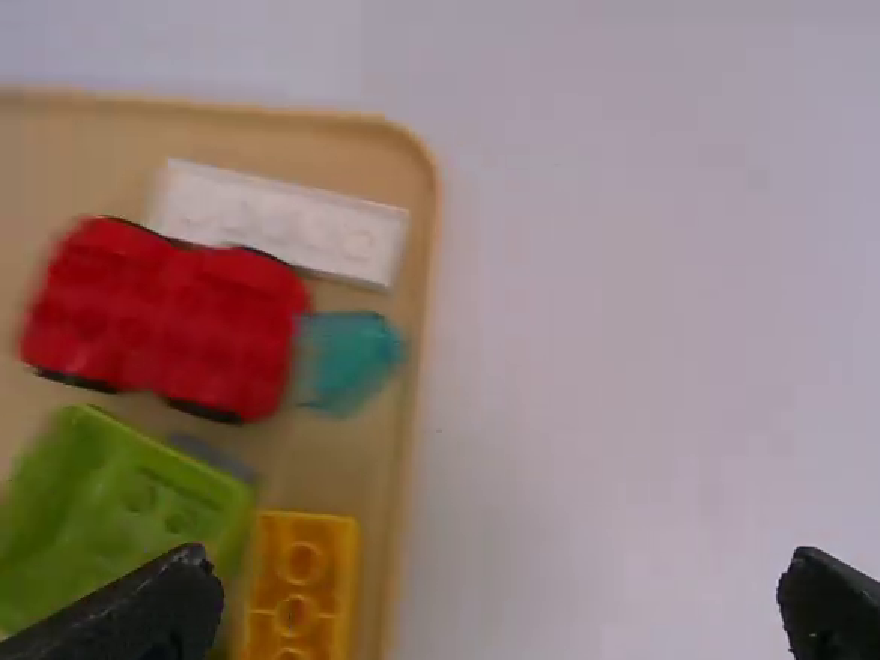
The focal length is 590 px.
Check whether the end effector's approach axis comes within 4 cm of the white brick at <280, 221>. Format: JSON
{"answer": false}
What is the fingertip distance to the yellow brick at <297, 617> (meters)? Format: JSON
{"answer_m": 0.120}
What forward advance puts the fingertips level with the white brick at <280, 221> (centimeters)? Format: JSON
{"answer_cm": 15.5}
